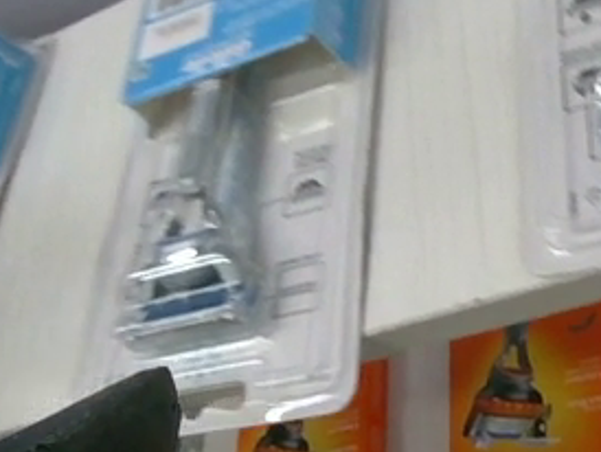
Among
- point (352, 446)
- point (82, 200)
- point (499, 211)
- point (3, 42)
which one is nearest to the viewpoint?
point (499, 211)

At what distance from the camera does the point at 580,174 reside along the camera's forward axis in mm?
220

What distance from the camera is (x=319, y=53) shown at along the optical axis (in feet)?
0.958

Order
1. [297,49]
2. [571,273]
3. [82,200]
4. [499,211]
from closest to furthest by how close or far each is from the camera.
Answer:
[571,273] → [499,211] → [297,49] → [82,200]

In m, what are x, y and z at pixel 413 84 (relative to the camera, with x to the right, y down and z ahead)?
(0.036, -0.045, 0.275)

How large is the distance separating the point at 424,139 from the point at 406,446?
0.318m

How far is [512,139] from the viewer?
0.241 meters

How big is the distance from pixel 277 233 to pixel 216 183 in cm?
2.6

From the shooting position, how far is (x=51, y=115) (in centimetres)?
38.4

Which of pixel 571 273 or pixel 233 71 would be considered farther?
pixel 233 71

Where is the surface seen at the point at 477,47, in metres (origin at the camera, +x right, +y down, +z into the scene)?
(0.055, -0.056, 0.267)

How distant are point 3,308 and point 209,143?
0.353 feet

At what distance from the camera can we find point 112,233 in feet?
1.047

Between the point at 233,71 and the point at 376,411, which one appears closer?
the point at 233,71

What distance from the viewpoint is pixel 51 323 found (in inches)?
12.31

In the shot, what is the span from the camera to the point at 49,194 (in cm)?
35.5

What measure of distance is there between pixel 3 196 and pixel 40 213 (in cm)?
3.1

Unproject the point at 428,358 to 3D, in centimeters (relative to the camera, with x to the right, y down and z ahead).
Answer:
(8.3, 8.6, 55.3)

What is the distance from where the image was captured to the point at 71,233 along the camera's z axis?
0.333m

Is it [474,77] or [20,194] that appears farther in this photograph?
[20,194]

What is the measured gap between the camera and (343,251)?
0.254 m

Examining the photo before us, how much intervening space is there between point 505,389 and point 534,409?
2.2 centimetres

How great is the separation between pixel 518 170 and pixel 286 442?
36.6 centimetres
